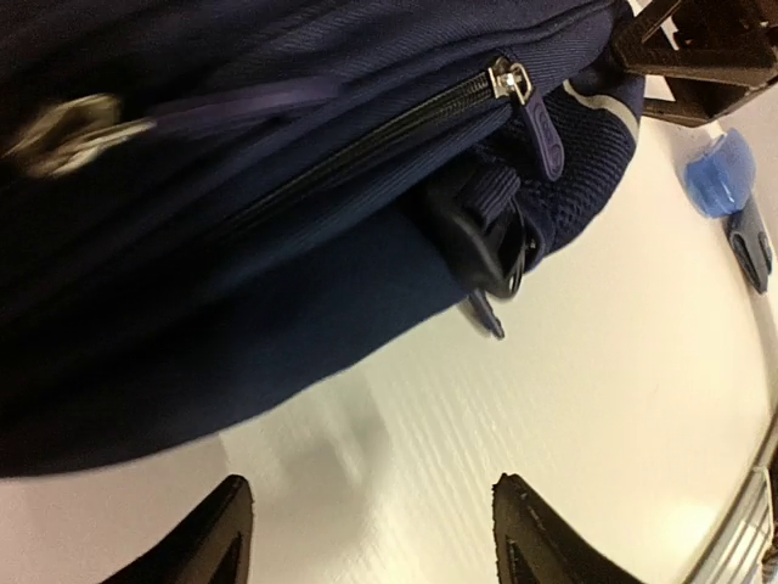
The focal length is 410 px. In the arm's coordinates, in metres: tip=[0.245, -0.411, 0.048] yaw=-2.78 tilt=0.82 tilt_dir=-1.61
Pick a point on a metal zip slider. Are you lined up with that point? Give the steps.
Metal zip slider: pixel (508, 78)
Going straight down, the gripper lands at: (329, 468)
Error right in the image ≈ 0.031 m
Error up in the image ≈ 0.115 m
Image right, in the arm's axes = (cos(yaw), sin(yaw)) = (cos(-2.78), sin(-2.78)) = (-0.935, -0.354)
Image up, in the arm's axes = (-sin(yaw), cos(yaw)) = (0.354, -0.935)
Move = error right * image right + error up * image up = 0.031 * (-0.935, -0.354) + 0.115 * (0.354, -0.935) = (0.012, -0.118) m
Target = tip + move = (0.245, -0.411) + (0.012, -0.118) = (0.257, -0.529) m
Length of the move = sqrt(0.012^2 + (-0.118)^2) = 0.119 m
Lined up (within 0.02 m)? 0.119 >= 0.02, so no
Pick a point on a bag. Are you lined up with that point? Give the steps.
Bag: pixel (249, 189)
Going straight down, the gripper lands at: (329, 468)
Error right in the image ≈ -0.037 m
Error up in the image ≈ 0.076 m
Image right, in the arm's axes = (cos(yaw), sin(yaw)) = (cos(-2.78), sin(-2.78)) = (-0.935, -0.354)
Image up, in the arm's axes = (-sin(yaw), cos(yaw)) = (0.354, -0.935)
Move = error right * image right + error up * image up = -0.037 * (-0.935, -0.354) + 0.076 * (0.354, -0.935) = (0.061, -0.058) m
Target = tip + move = (0.245, -0.411) + (0.061, -0.058) = (0.306, -0.469) m
Length of the move = sqrt(0.061^2 + (-0.058)^2) = 0.084 m
Lined up (within 0.02 m)? 0.084 >= 0.02, so no
